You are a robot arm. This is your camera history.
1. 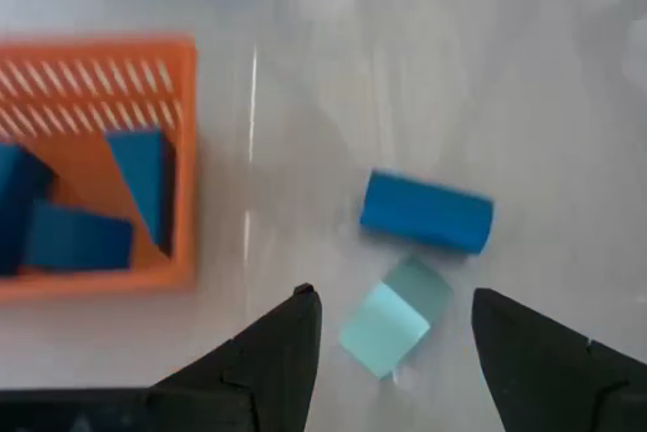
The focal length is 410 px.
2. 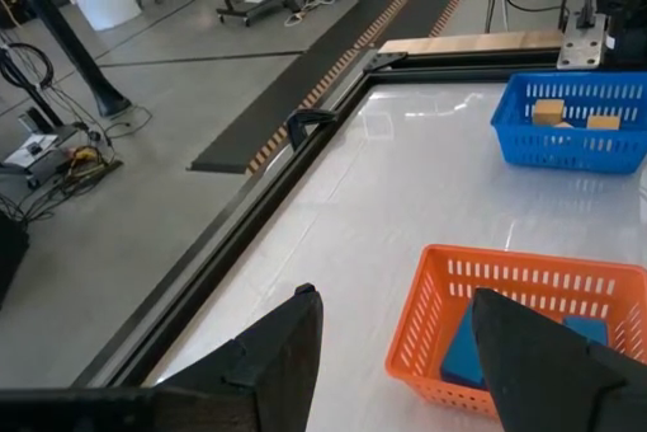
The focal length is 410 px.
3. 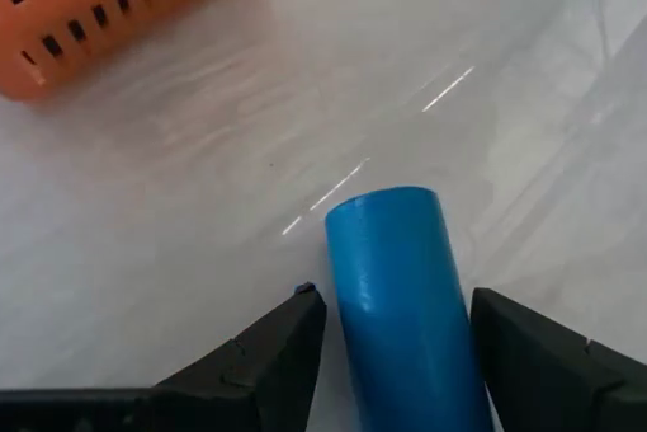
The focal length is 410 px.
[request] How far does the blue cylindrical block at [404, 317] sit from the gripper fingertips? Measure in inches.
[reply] 0.7
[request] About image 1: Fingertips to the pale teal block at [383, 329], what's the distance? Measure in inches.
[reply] 3.3
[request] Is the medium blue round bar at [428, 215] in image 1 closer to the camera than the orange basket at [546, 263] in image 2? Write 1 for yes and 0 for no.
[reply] 1
